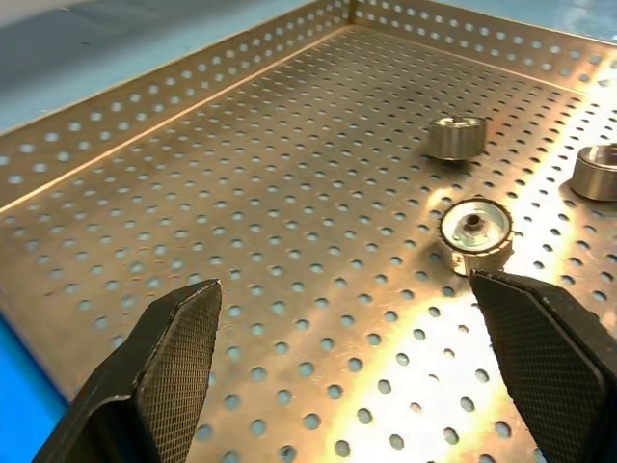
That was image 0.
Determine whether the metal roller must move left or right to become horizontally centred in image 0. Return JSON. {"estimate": "left"}
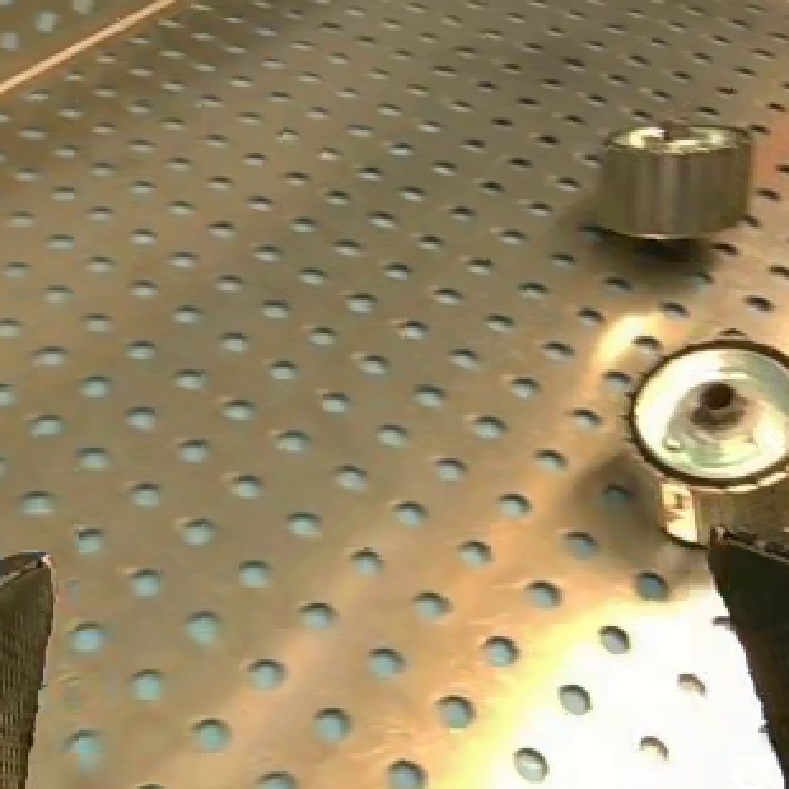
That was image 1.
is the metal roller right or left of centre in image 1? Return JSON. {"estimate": "right"}
